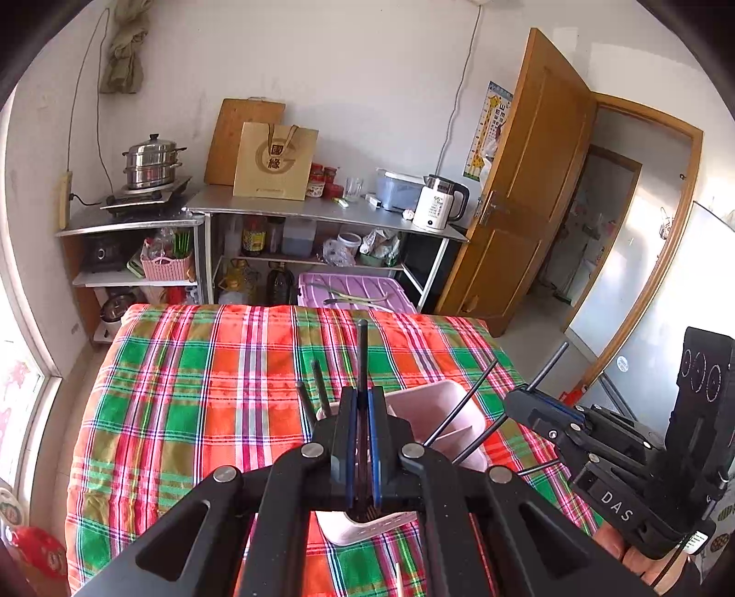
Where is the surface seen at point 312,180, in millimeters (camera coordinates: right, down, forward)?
(-245, -672, 1214)

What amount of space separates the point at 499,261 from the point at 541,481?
135.1 centimetres

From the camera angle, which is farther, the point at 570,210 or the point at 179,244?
the point at 570,210

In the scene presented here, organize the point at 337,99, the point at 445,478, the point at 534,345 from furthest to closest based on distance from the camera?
the point at 534,345
the point at 337,99
the point at 445,478

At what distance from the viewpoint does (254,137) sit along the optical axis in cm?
86.0

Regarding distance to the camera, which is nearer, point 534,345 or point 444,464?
point 444,464

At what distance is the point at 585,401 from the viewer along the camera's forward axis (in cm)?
83.6

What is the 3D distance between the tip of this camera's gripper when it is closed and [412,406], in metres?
0.145

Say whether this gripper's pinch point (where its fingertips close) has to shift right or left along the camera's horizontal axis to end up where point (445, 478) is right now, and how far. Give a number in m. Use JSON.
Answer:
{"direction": "right", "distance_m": 0.023}

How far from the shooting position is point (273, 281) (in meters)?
1.472

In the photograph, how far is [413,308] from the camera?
1.365 meters

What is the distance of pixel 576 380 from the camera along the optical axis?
184.4 cm

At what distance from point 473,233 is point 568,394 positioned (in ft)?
3.518

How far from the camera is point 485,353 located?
56.2cm

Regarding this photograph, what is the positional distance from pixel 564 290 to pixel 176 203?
435.5 cm

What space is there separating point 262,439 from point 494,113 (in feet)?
6.327

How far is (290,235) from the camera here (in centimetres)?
131.2

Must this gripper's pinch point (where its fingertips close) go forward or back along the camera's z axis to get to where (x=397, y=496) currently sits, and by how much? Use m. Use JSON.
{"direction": "back", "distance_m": 0.064}

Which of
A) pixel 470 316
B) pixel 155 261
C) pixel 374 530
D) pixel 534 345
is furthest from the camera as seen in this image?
pixel 534 345

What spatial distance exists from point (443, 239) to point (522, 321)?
163.7 cm

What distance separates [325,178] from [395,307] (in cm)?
73.4

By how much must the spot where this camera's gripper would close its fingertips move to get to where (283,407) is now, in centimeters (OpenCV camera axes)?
(-10.7, 7.9, 22.4)

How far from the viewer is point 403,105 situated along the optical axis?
1140 millimetres

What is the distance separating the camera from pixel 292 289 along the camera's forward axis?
147.7cm

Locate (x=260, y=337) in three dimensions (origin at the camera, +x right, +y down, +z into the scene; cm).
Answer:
(-17.0, 2.6, 44.3)

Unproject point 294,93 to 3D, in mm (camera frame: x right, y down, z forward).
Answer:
(-329, -1084, 986)

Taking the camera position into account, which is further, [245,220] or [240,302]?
[240,302]
